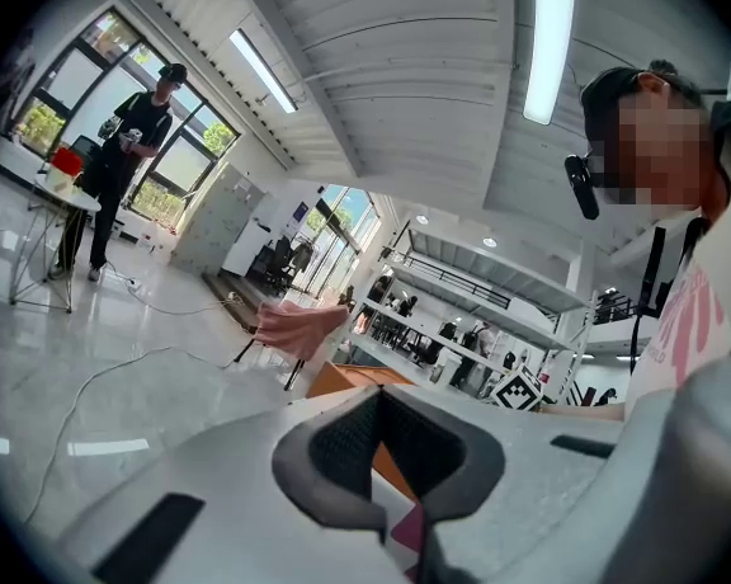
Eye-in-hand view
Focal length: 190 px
i need the depth for the surface at [552, 248]
=> 1.8 m
When you look at this photo, can you tell me which of the two, the surface at [213, 239] or the surface at [486, 127], is positioned farther away from the camera that took it?
=> The surface at [213, 239]
Determine whether the surface at [515, 276] is positioned farther from the camera than the surface at [375, 208]. Yes or no?
=> No
Which is at less depth: the surface at [254, 189] or the surface at [284, 328]?
=> The surface at [284, 328]
How far is it from the surface at [486, 127] over to the surface at [375, 208]?
=> 5.7 m
Distance of the surface at [515, 276] relative to the surface at [284, 328]?
=> 2.2 m
